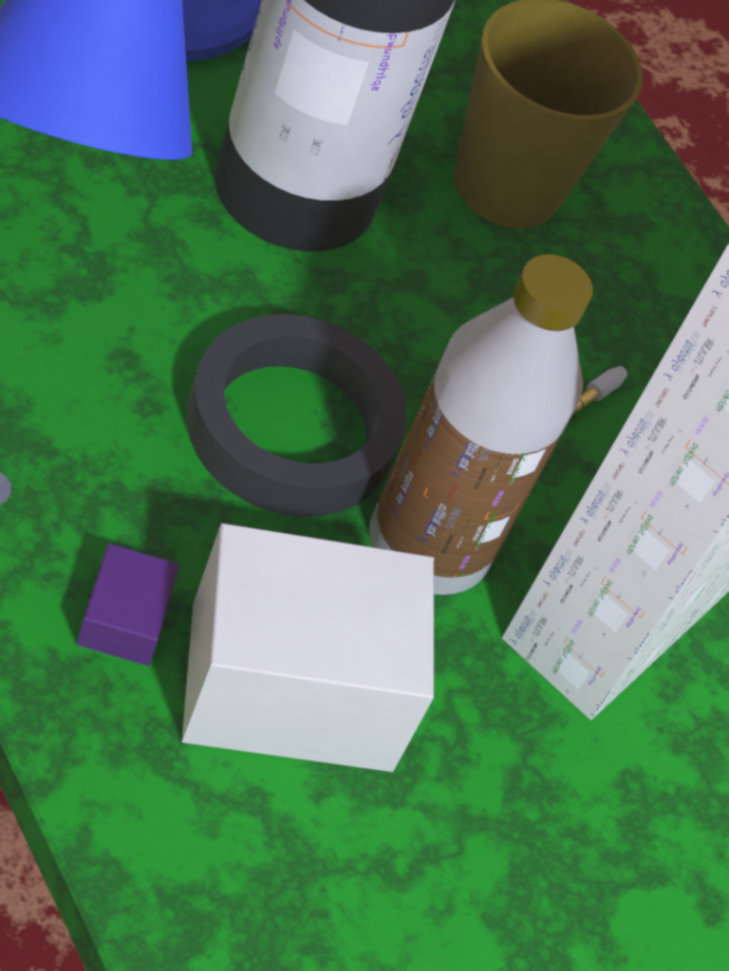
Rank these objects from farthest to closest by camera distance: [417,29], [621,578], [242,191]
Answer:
1. [242,191]
2. [417,29]
3. [621,578]

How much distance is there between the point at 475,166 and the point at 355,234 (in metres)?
0.07

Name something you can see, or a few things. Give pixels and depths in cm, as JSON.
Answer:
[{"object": "box", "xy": [309, 649], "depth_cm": 90.1}]

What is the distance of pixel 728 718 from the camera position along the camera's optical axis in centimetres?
101.7

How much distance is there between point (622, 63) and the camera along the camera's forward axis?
1131 mm

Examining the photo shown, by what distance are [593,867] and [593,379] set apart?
0.915 feet

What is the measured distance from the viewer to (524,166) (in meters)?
1.12

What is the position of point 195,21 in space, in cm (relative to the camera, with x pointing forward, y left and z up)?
(117.4, 9.2, 25.2)

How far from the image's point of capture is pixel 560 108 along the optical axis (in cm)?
117.3

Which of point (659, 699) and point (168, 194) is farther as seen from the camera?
point (168, 194)

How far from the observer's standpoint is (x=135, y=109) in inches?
33.93

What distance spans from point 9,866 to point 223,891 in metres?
0.96

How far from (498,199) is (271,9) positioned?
18.5cm

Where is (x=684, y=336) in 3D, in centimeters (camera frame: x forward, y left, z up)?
(82.8, -12.3, 5.7)

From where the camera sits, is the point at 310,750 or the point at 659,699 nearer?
the point at 310,750

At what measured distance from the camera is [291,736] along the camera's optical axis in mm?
931

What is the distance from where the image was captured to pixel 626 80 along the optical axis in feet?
3.70

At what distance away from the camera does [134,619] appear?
3.085 ft
